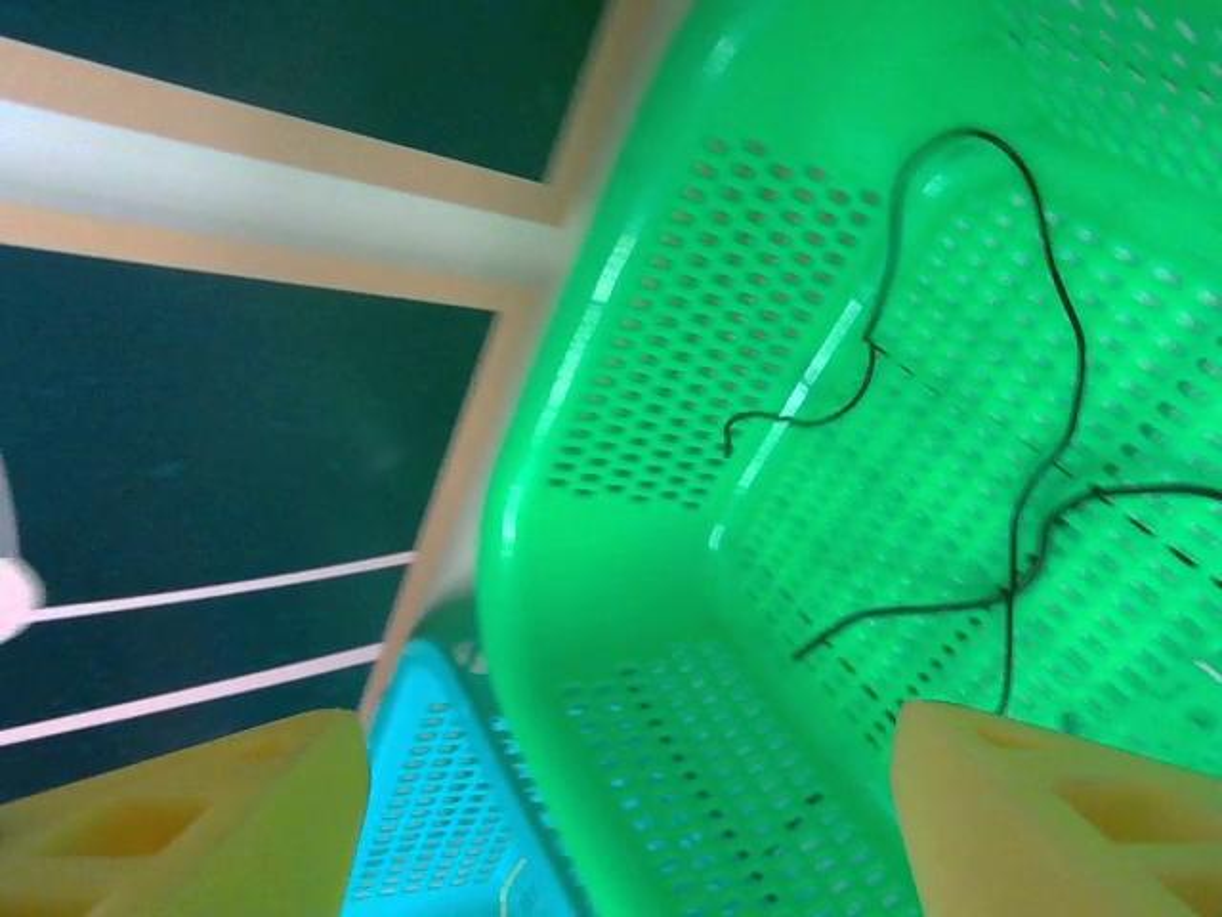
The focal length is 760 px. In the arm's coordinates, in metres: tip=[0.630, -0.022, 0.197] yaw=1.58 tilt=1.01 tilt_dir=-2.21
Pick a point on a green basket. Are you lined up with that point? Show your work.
Green basket: at (659, 572)
Going straight down, the gripper lands at: (1135, 615)
Offset right in the picture ≈ -0.151 m
Offset up in the picture ≈ 0.008 m
Picture right, in the arm's axes = (cos(yaw), sin(yaw)) = (cos(1.58), sin(1.58)) = (-0.009, 1.000)
Picture up, in the arm's axes = (-sin(yaw), cos(yaw)) = (-1.000, -0.009)
Move = offset right · picture right + offset up · picture up = -0.151 · (-0.009, 1.000) + 0.008 · (-1.000, -0.009) = (-0.007, -0.151) m
Target = tip + move = (0.630, -0.022) + (-0.007, -0.151) = (0.623, -0.173) m
Length of the move = √((-0.007)² + (-0.151)²) = 0.151 m
Lined up (within 0.02 m)? 0.151 ≥ 0.02, so no
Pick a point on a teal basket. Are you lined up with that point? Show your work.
Teal basket: at (455, 839)
Going straight down, the gripper lands at: (1135, 615)
Offset right in the picture ≈ -0.309 m
Offset up in the picture ≈ -0.140 m
Picture right, in the arm's axes = (cos(yaw), sin(yaw)) = (cos(1.58), sin(1.58)) = (-0.009, 1.000)
Picture up, in the arm's axes = (-sin(yaw), cos(yaw)) = (-1.000, -0.009)
Move = offset right · picture right + offset up · picture up = -0.309 · (-0.009, 1.000) + (-0.140) · (-1.000, -0.009) = (0.143, -0.308) m
Target = tip + move = (0.630, -0.022) + (0.143, -0.308) = (0.773, -0.330) m
Length of the move = √(0.143² + (-0.308)²) = 0.340 m
Lined up (within 0.02 m)? 0.340 ≥ 0.02, so no
